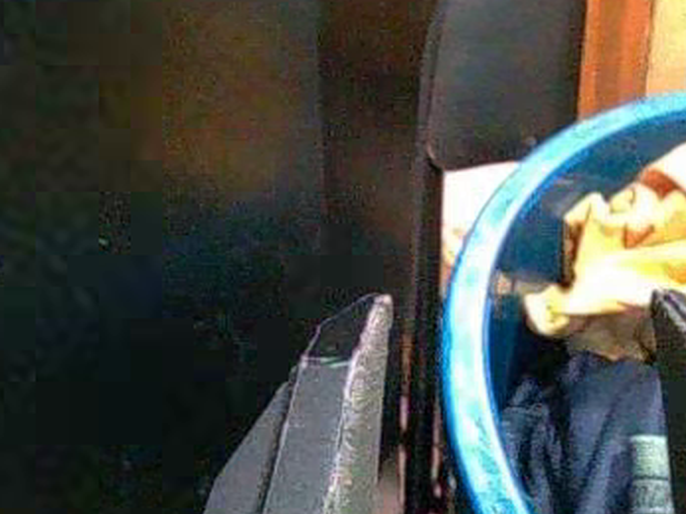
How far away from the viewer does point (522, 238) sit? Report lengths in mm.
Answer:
Roughly 291 millimetres from the viewpoint.
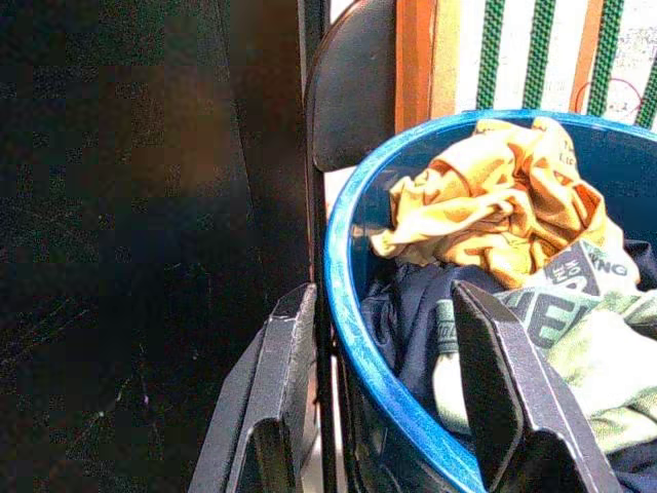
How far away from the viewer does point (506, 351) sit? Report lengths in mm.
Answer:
Roughly 79 millimetres from the viewpoint.
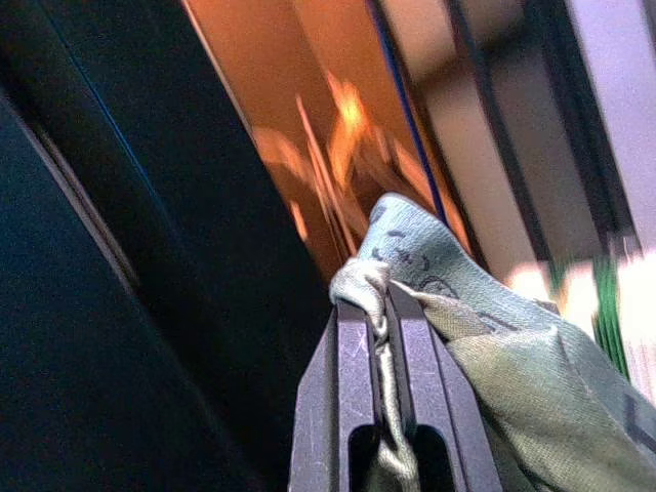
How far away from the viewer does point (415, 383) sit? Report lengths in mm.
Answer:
Roughly 75 millimetres from the viewpoint.
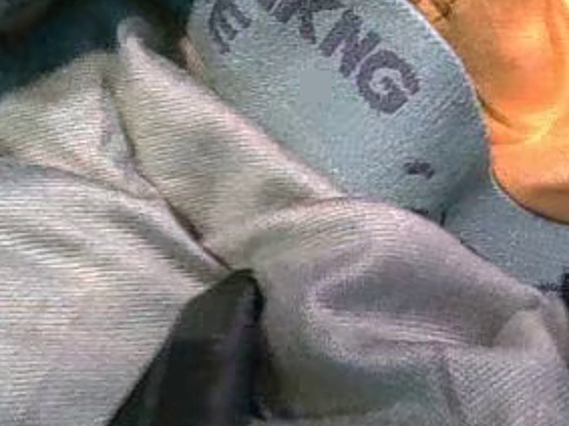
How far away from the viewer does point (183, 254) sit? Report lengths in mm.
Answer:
Roughly 111 millimetres from the viewpoint.
